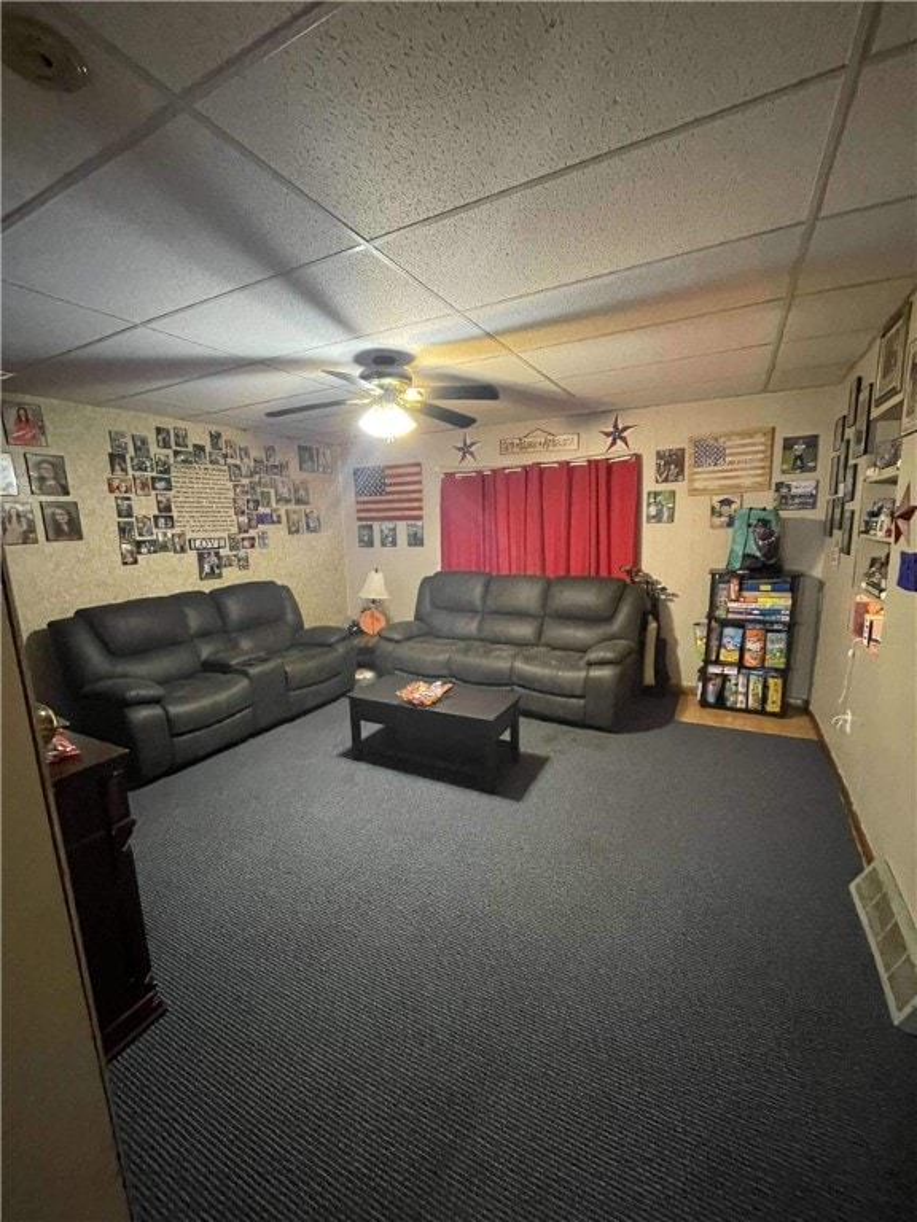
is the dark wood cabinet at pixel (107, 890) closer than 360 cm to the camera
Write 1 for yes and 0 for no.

1

